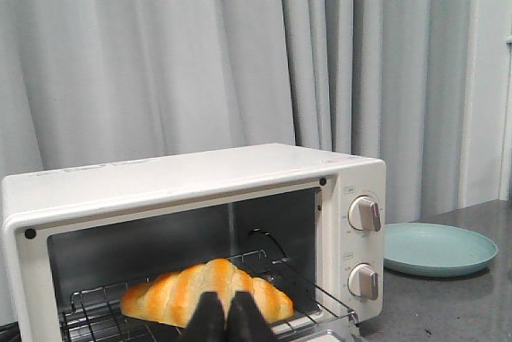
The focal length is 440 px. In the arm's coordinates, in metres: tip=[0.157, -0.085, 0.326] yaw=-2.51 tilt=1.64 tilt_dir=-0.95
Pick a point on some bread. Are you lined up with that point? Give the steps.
Bread: pixel (168, 300)
Where the gripper would land if lowered straight down: below the image
Gap right in the image: about -0.071 m
Gap up in the image: about 0.262 m
Image right, in the arm's axes = (cos(yaw), sin(yaw)) = (cos(-2.51), sin(-2.51)) = (-0.807, -0.590)
Image up, in the arm's axes = (-sin(yaw), cos(yaw)) = (0.590, -0.807)
Move = gap right * image right + gap up * image up = -0.071 * (-0.807, -0.590) + 0.262 * (0.590, -0.807) = (0.212, -0.170) m
New position = tip + move = (0.157, -0.085) + (0.212, -0.170) = (0.369, -0.255) m
Length of the move = sqrt(0.212^2 + (-0.170)^2) = 0.272 m
Lined up (within 0.02 m)? 0.272 >= 0.02, so no
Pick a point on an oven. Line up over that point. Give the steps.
Oven: pixel (293, 214)
Where the gripper would land if lowered straight down: below the image
Gap right in the image: about 0.065 m
Gap up in the image: about 0.366 m
Image right, in the arm's axes = (cos(yaw), sin(yaw)) = (cos(-2.51), sin(-2.51)) = (-0.807, -0.590)
Image up, in the arm's axes = (-sin(yaw), cos(yaw)) = (0.590, -0.807)
Move = gap right * image right + gap up * image up = 0.065 * (-0.807, -0.590) + 0.366 * (0.590, -0.807) = (0.163, -0.334) m
New position = tip + move = (0.157, -0.085) + (0.163, -0.334) = (0.320, -0.419) m
Length of the move = sqrt(0.163^2 + (-0.334)^2) = 0.372 m
Lined up before moving (within 0.02 m)? 0.372 >= 0.02, so no
